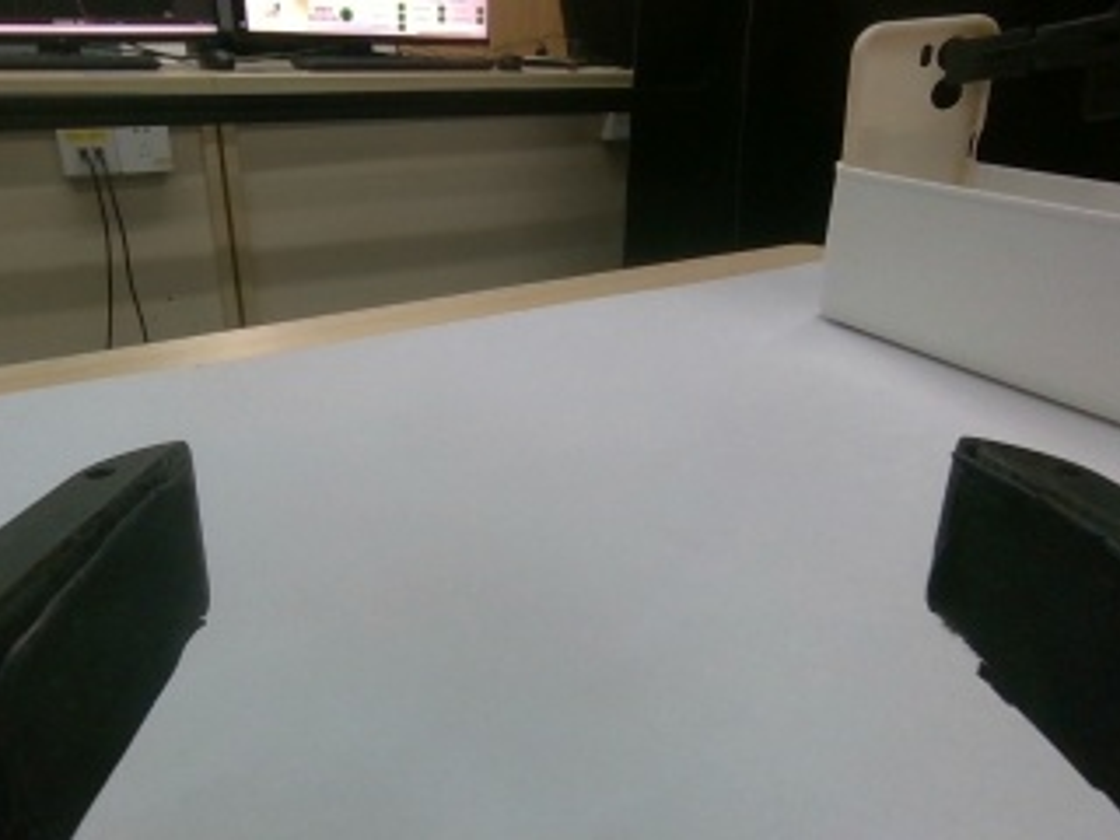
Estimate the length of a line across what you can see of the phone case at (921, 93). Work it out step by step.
True size: about 7.5 cm
Endpoints: (848, 84), (983, 101)
Size in the image = sqrt((983 - 848)^2 + (101 - 84)^2) = 136 px
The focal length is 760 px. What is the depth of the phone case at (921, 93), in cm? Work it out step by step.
Depth = focal length * true size / size in the image = 760 * 7.5 / 136 = 41.9 cm
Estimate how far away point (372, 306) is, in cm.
167.0
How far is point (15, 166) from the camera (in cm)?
120.4
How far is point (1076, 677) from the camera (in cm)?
7.0
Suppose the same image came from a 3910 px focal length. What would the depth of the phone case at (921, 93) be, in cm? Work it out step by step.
Depth = focal length * true size / size in the image = 3910 * 7.5 / 136 = 215.6 cm
